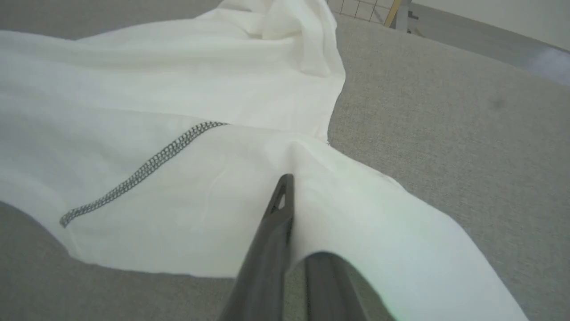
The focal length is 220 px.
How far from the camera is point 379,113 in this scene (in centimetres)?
19.6

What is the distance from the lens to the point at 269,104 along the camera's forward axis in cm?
18.2

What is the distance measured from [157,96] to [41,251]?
0.137 meters

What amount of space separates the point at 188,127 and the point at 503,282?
23.4cm

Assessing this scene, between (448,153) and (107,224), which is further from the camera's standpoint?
(448,153)

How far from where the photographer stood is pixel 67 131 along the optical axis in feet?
0.463

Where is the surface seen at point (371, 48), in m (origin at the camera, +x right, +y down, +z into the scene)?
(0.096, -0.124, 0.239)

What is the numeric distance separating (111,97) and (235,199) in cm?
12.7

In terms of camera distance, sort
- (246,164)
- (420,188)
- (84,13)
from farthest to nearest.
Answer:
1. (84,13)
2. (420,188)
3. (246,164)

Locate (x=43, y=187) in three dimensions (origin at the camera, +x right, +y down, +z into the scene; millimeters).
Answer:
(-165, 19, 142)

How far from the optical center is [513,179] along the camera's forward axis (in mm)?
175

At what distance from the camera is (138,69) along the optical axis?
170 millimetres

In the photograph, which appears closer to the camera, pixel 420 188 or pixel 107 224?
pixel 107 224

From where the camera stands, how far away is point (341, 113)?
194 millimetres

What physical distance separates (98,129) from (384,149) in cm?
20.8

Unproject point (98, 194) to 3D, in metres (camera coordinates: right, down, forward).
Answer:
(-0.121, 0.022, 0.140)

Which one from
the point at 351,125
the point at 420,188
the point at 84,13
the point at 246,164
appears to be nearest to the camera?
the point at 246,164

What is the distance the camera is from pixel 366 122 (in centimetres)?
19.1

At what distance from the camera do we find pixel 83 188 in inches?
5.58

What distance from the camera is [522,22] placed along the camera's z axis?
2.241 ft

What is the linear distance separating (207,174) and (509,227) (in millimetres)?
222

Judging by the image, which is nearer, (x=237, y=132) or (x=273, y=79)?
(x=237, y=132)

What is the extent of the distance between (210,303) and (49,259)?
119 mm
